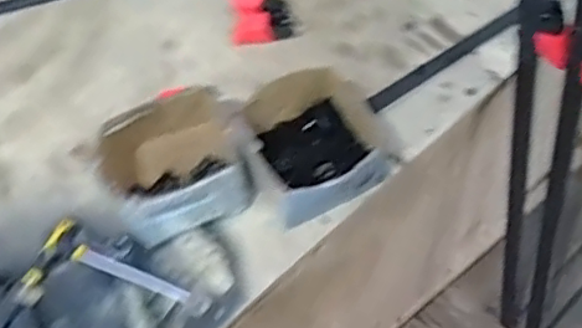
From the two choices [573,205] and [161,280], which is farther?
[573,205]

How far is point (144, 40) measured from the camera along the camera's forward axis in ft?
3.405

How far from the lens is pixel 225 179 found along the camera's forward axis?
818mm

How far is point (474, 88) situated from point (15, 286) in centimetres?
60.2

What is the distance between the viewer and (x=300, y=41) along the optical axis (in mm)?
982

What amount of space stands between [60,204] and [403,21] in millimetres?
523

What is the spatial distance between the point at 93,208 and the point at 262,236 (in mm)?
205

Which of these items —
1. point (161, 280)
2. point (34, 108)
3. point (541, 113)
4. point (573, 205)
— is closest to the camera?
point (161, 280)

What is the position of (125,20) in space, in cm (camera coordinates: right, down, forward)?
(-24.1, -21.0, 106.2)

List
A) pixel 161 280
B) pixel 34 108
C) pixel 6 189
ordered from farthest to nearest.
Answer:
pixel 34 108
pixel 6 189
pixel 161 280

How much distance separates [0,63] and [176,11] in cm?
25.5

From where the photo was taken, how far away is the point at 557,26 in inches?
32.70

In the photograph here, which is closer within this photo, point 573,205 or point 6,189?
point 6,189

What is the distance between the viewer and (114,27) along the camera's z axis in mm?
1058

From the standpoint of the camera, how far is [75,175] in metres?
0.921

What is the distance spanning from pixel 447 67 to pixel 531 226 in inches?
24.50

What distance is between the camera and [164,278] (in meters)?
0.806

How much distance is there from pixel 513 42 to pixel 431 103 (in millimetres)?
137

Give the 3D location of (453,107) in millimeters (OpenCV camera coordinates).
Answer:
(209, -73, 915)

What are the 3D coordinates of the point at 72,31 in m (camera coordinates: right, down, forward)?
(-0.316, -0.192, 1.054)

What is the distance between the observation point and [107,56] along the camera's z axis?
1.034 metres

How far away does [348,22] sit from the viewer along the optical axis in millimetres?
1012

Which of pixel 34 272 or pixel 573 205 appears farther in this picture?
pixel 573 205
